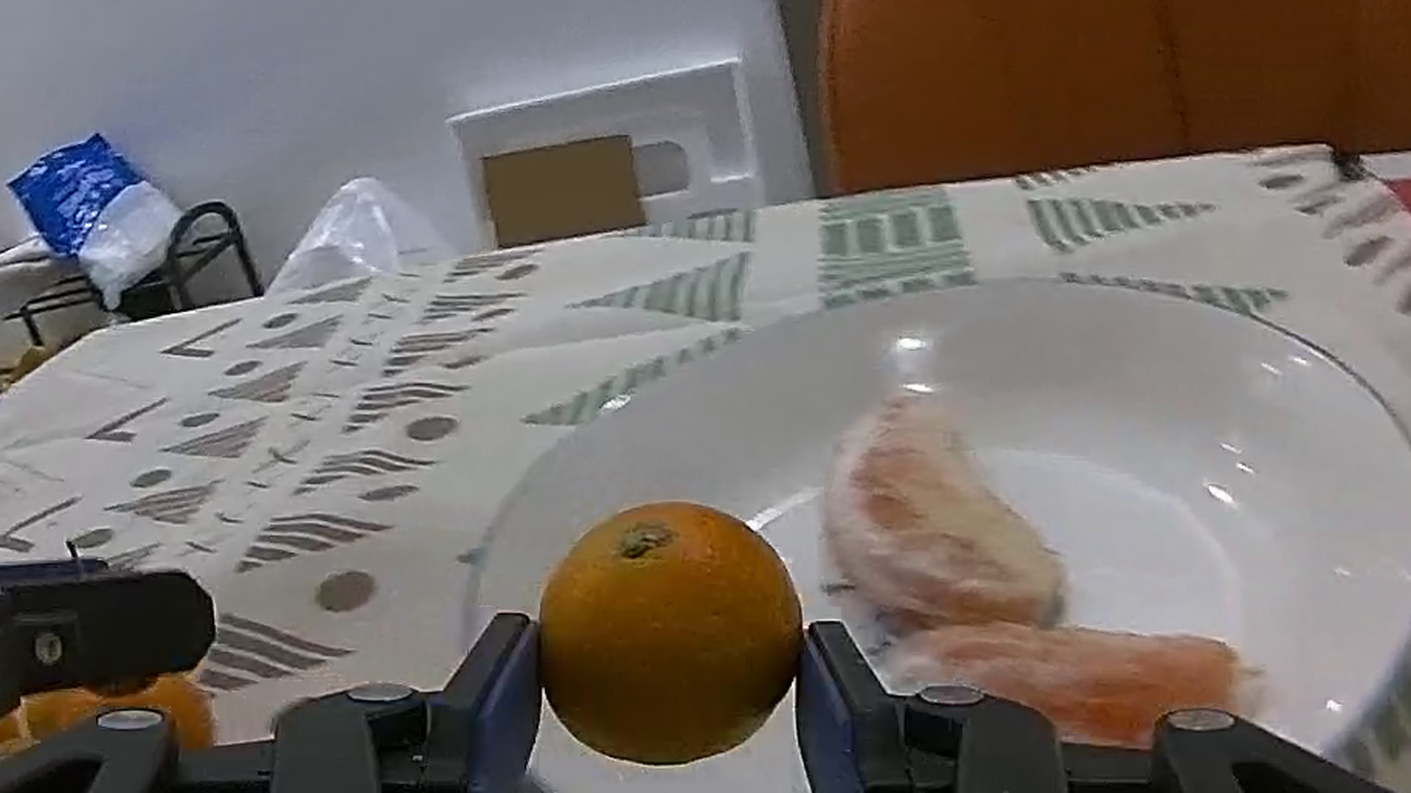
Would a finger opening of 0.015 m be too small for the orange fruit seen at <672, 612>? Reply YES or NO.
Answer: YES
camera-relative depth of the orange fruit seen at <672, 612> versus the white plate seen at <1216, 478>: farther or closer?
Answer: closer
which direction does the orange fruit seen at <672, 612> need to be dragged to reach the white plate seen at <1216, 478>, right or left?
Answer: right
